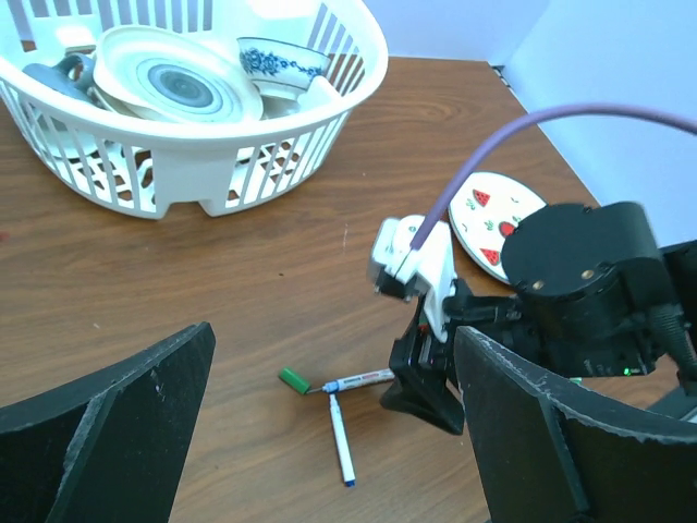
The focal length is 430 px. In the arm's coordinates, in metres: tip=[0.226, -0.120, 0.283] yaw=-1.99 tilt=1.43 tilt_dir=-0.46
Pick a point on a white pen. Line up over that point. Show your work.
White pen: at (338, 422)
Going straight down, the gripper lands at: (244, 460)
Error right in the picture ≈ 0.082 m
Error up in the picture ≈ 0.038 m
Picture right, in the arm's axes = (cos(yaw), sin(yaw)) = (cos(-1.99), sin(-1.99)) = (-0.407, -0.913)
Picture up, in the arm's axes = (-sin(yaw), cos(yaw)) = (0.913, -0.407)
Move = error right × picture right + error up × picture up = 0.082 × (-0.407, -0.913) + 0.038 × (0.913, -0.407) = (0.001, -0.090) m
Goal = tip + move = (0.226, -0.120) + (0.001, -0.090) = (0.227, -0.210) m
Distance to move = √(0.001² + (-0.090)²) = 0.090 m
Lined up to begin with (within 0.02 m)? 0.090 ≥ 0.02, so no
